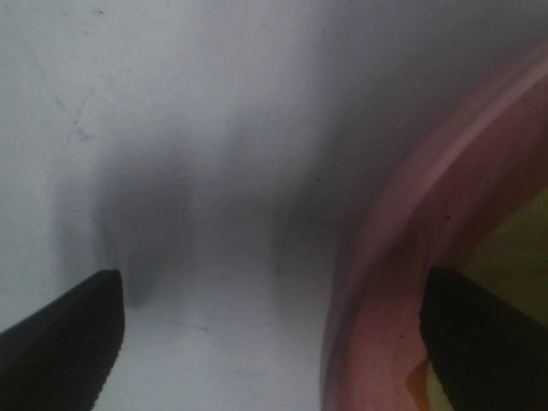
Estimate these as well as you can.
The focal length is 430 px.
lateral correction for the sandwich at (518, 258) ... right: 3 in
